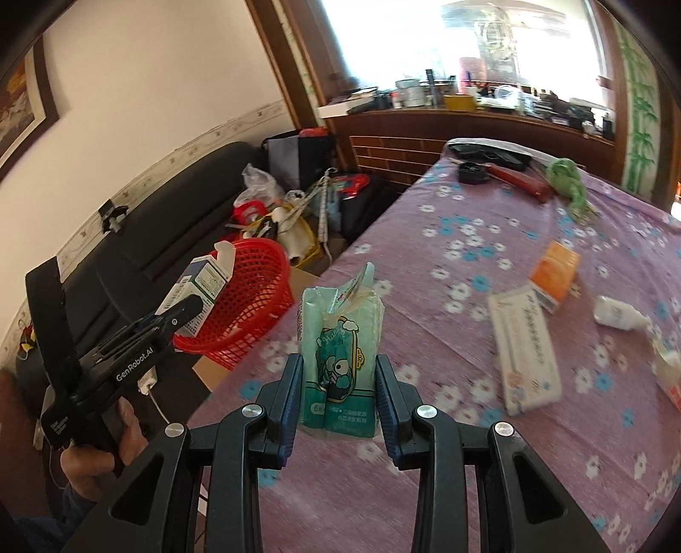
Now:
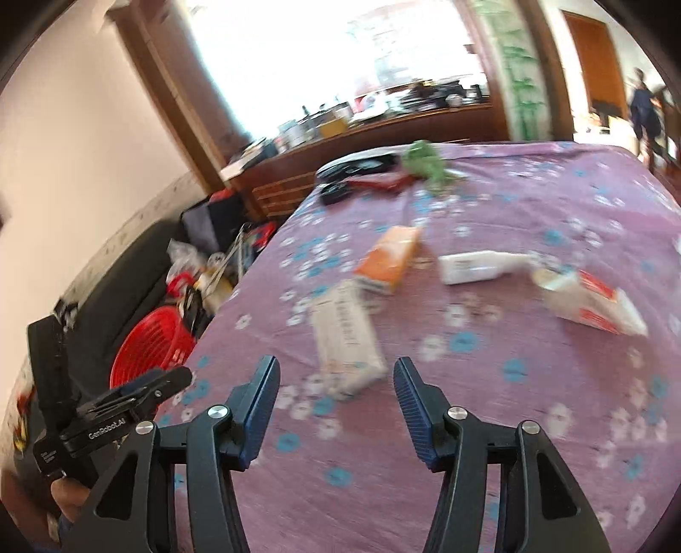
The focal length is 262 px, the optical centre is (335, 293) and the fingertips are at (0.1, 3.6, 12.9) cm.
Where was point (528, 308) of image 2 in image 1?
[642, 367]
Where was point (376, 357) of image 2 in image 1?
[559, 381]
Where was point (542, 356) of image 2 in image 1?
[643, 412]
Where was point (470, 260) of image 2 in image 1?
[620, 310]
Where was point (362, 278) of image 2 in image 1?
[535, 288]
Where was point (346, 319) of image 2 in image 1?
[534, 332]
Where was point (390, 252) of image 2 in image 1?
[559, 270]
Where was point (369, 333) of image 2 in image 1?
[553, 354]
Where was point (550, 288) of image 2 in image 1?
[666, 360]
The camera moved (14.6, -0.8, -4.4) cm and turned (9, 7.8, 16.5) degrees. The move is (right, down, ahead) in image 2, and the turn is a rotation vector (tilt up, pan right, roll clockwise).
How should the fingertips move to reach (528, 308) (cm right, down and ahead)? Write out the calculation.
In image 1: (642, 367)
Lens distortion: too large to triangulate
Estimated depth ~ 19.8 cm
Right of the camera ~ 18.3 cm
Down from the camera ~ 1.4 cm
Offset = (right, down, depth) - fingertips = (18.3, 1.4, 19.8) - (0.1, 3.6, 12.9) = (18.2, -2.2, 6.9) cm
Between the fingers? no
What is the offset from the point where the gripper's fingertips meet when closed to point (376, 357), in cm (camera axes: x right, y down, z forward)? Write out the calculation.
In image 1: (559, 381)
Lens distortion: too large to triangulate
Estimated depth ~ 20.5 cm
Right of the camera = (x - centre x) * depth / focal length = (376 - 335) * 20.5 / 262 = 3.2 cm
Down from the camera = (y - centre y) * depth / focal length = (357 - 293) * 20.5 / 262 = 5.0 cm
Offset = (right, down, depth) - fingertips = (3.2, 5.0, 20.5) - (0.1, 3.6, 12.9) = (3.1, 1.4, 7.6) cm
Between the fingers? no
